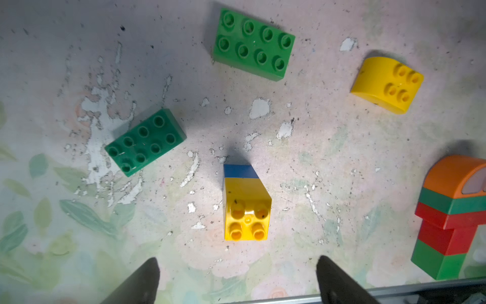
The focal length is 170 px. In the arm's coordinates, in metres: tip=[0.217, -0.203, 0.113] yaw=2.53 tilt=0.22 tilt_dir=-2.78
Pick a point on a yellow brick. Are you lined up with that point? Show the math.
Yellow brick: pixel (387, 83)
Where the gripper would land: (234, 233)
Gap right in the picture ≈ 0.152 m
Gap up in the picture ≈ 0.095 m
Picture right, in the arm's axes = (cos(yaw), sin(yaw)) = (cos(2.53), sin(2.53)) = (-0.819, 0.574)
Picture up, in the arm's axes = (-sin(yaw), cos(yaw)) = (-0.574, -0.819)
Move = gap right · picture right + gap up · picture up = 0.152 · (-0.819, 0.574) + 0.095 · (-0.574, -0.819) = (-0.179, 0.009) m
Target = tip + move = (0.217, -0.203) + (-0.179, 0.009) = (0.038, -0.194) m
Length of the move = √((-0.179)² + 0.009²) = 0.179 m
Lined up (within 0.02 m)? 0.179 ≥ 0.02, so no
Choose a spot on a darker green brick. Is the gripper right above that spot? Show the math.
Darker green brick: pixel (429, 258)
Where the gripper would land: (234, 233)
Gap right in the picture ≈ 0.267 m
Gap up in the picture ≈ -0.104 m
Picture right, in the arm's axes = (cos(yaw), sin(yaw)) = (cos(2.53), sin(2.53)) = (-0.819, 0.574)
Picture up, in the arm's axes = (-sin(yaw), cos(yaw)) = (-0.574, -0.819)
Move = gap right · picture right + gap up · picture up = 0.267 · (-0.819, 0.574) + (-0.104) · (-0.574, -0.819) = (-0.159, 0.238) m
Target = tip + move = (0.217, -0.203) + (-0.159, 0.238) = (0.058, 0.035) m
Length of the move = √((-0.159)² + 0.238²) = 0.286 m
Lined up (within 0.02 m)? 0.286 ≥ 0.02, so no
